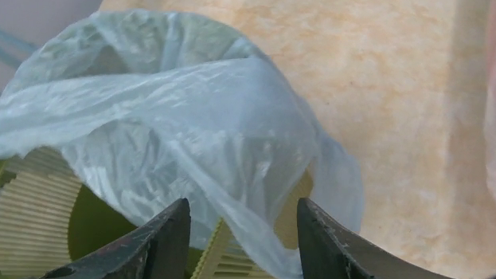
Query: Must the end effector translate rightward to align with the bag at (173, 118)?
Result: No.
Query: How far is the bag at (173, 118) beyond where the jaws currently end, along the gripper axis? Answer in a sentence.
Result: For the fingertips to be even with the bag at (173, 118), the arm must advance 0.067 m.
